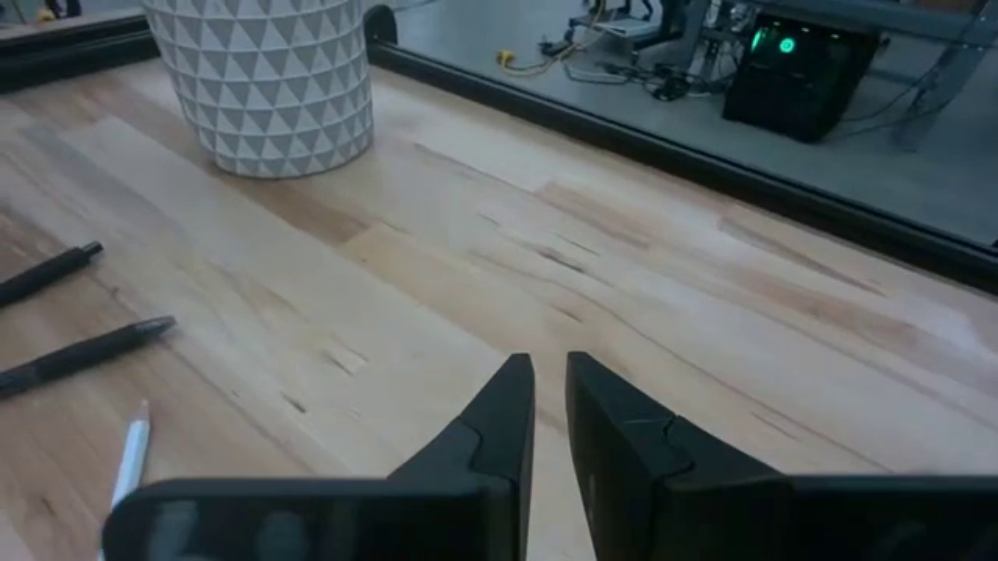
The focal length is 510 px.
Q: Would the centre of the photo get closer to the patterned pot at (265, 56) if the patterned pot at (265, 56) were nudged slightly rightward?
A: Yes.
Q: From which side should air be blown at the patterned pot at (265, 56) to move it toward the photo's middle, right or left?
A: Left.
